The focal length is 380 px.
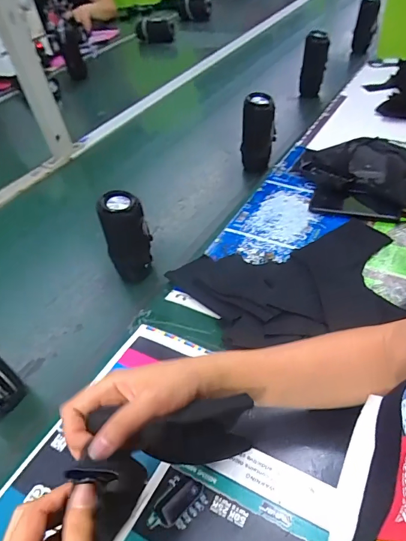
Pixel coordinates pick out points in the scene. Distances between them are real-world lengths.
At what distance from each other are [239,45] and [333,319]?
4.009 feet

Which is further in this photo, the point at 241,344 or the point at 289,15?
the point at 289,15

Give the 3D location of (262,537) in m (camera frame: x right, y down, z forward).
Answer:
(0.060, 0.266, 0.351)

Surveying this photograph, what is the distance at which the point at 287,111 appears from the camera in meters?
1.06

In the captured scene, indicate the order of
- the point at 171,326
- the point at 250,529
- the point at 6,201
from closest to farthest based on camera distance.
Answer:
the point at 250,529, the point at 171,326, the point at 6,201

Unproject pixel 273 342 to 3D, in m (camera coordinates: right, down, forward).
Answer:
(0.091, 0.095, 0.482)

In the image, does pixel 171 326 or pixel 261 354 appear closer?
pixel 261 354

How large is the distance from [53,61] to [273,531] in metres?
1.52

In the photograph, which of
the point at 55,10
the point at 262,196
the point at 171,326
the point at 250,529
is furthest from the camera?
the point at 55,10

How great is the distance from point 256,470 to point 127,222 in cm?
37.9

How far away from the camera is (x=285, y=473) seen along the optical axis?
39.3cm

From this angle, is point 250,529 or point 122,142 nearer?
point 250,529

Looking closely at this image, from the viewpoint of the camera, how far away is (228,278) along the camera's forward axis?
23.85 inches

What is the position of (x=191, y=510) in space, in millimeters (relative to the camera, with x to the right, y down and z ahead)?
(-12, 254, 379)

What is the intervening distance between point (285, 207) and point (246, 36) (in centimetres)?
98.8

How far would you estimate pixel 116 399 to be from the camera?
1.072 feet

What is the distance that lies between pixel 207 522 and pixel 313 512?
0.11 metres

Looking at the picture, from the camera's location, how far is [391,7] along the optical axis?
982 mm

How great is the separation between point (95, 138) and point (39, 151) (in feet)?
1.33

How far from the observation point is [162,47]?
1544mm

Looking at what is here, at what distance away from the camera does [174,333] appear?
1.819 ft

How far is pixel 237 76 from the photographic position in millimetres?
1239

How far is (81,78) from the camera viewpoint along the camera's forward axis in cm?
142.3
